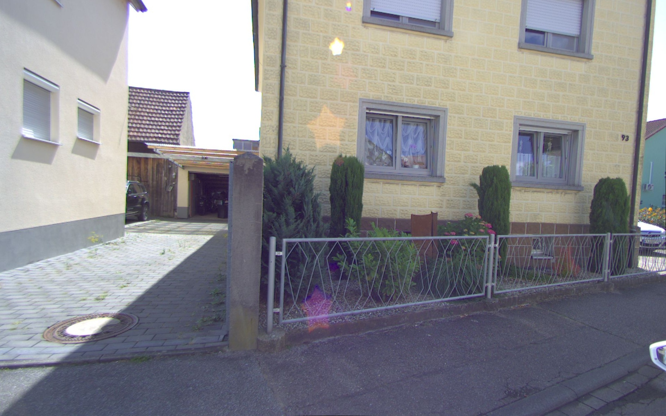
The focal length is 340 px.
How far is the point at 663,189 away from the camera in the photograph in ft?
106

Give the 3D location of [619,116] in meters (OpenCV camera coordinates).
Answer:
(6.66, -2.13, 8.02)

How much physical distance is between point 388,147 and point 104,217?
25.1 feet

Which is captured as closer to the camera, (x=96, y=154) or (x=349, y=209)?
(x=349, y=209)

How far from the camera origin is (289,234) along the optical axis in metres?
3.92

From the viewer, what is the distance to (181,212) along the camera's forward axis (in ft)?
63.5

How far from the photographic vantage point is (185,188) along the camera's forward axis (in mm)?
19352

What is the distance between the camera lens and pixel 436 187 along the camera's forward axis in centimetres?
713

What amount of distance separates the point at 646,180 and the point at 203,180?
39.2 metres

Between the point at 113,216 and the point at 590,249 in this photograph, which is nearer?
the point at 590,249

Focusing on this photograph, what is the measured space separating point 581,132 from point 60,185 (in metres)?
11.4

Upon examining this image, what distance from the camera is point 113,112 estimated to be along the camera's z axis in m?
9.44

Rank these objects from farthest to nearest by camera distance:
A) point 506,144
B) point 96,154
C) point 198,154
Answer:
point 198,154 > point 96,154 > point 506,144

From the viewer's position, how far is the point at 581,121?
25.8ft

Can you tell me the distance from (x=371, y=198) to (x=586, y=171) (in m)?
5.31

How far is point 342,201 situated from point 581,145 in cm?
613

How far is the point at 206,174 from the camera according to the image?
24071 mm

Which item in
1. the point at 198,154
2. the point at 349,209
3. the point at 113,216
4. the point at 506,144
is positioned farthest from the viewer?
the point at 198,154

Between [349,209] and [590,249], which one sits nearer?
[349,209]

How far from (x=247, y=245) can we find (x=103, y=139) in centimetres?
809

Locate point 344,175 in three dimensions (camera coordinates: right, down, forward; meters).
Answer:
(0.14, -0.55, 5.69)

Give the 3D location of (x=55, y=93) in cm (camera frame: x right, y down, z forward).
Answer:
(-550, -221, 672)

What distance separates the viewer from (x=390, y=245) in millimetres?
4372
